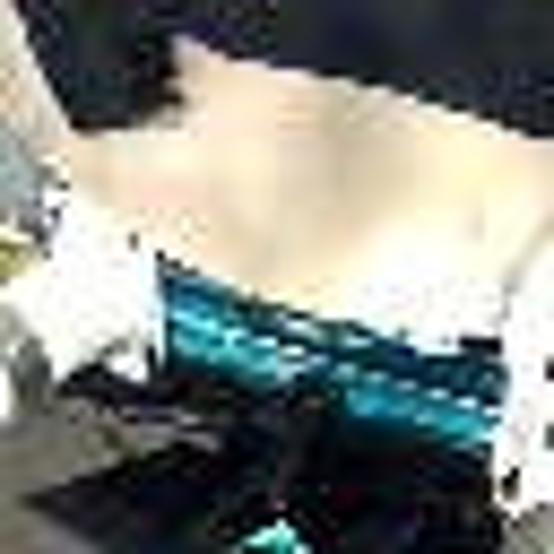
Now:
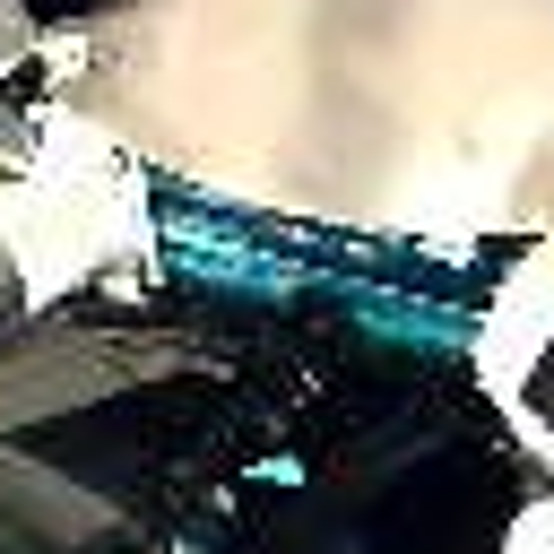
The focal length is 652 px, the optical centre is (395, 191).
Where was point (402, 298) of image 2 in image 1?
[391, 384]
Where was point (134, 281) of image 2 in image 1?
[141, 360]
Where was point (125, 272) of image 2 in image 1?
[133, 352]
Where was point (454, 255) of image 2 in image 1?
[442, 348]
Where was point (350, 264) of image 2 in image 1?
[345, 352]
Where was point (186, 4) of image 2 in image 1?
[211, 126]
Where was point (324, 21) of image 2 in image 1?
[333, 149]
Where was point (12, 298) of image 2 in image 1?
[38, 372]
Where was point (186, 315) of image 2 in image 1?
[188, 394]
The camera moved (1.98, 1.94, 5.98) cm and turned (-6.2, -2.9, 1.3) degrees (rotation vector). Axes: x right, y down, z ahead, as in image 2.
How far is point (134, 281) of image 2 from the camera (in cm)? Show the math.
Same point in image 1: (141, 360)
Lens distortion: too large to triangulate
Estimated depth ~ 57.3 cm
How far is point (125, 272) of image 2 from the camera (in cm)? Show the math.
Same point in image 1: (133, 352)
Lens distortion: too large to triangulate
Estimated depth ~ 57.0 cm
